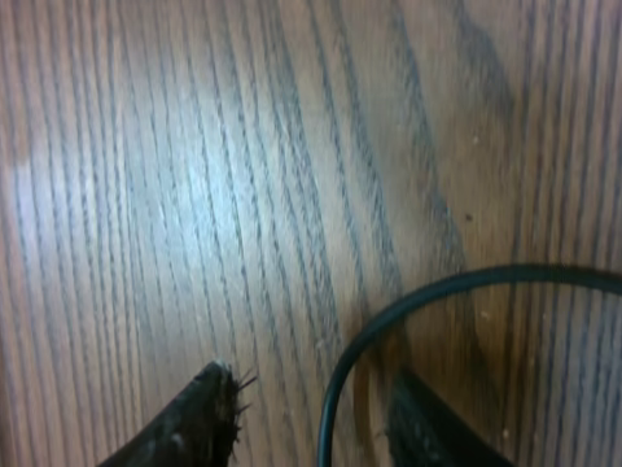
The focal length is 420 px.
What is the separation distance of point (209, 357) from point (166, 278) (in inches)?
1.19

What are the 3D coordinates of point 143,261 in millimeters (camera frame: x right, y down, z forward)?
(-58, 10, 145)

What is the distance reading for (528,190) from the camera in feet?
0.33

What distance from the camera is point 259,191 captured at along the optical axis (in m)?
0.13

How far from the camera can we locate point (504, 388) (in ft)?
0.35

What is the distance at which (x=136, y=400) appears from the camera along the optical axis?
15.5 cm

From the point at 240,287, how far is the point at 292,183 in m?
0.04

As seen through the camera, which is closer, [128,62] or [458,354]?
[458,354]

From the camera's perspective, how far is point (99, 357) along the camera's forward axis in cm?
15.9

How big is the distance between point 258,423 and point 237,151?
0.286ft

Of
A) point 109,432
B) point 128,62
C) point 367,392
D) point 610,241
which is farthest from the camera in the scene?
point 109,432

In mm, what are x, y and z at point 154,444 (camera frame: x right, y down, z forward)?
(-23, 31, 61)

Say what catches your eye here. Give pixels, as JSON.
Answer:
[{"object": "black cable", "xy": [490, 276]}]

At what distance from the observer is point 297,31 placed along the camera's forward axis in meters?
0.12

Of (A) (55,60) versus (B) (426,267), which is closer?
(B) (426,267)

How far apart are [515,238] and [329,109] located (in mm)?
59

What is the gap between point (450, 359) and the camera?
11.2 cm

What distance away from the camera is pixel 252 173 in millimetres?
128
